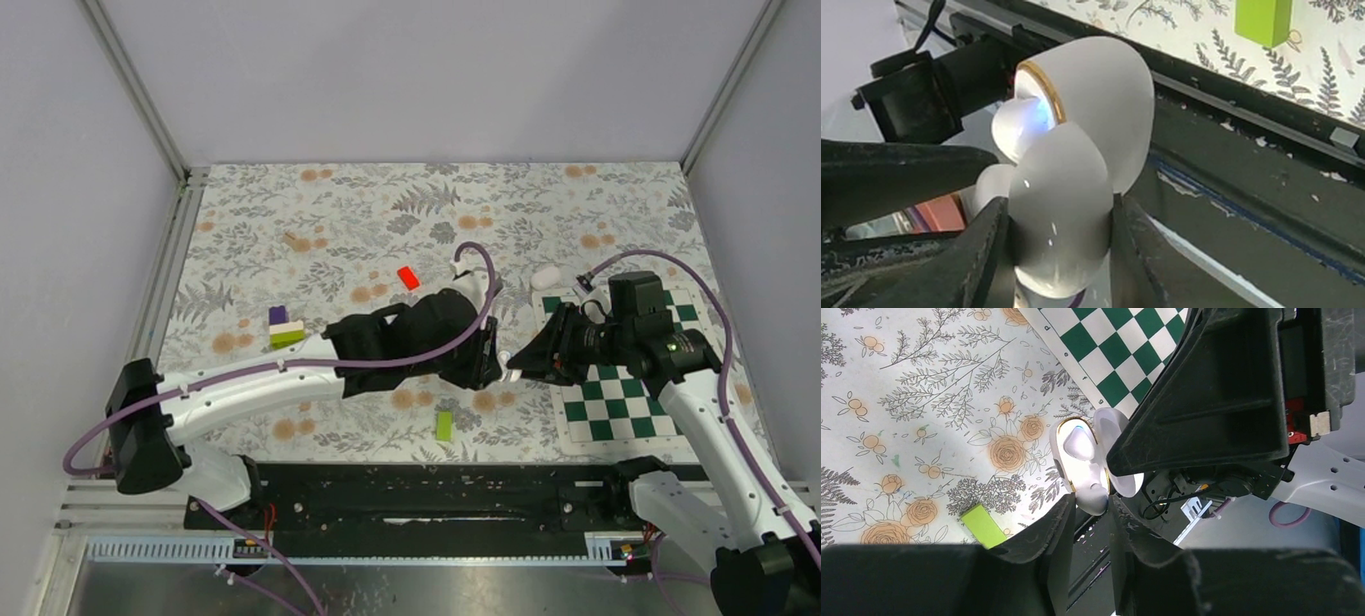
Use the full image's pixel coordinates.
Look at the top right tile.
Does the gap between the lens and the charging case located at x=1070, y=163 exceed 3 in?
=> yes
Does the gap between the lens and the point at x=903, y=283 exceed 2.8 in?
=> yes
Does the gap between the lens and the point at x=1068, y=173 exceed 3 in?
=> yes
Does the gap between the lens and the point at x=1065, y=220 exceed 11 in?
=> no
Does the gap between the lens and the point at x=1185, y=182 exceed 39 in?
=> no
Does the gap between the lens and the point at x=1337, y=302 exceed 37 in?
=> no
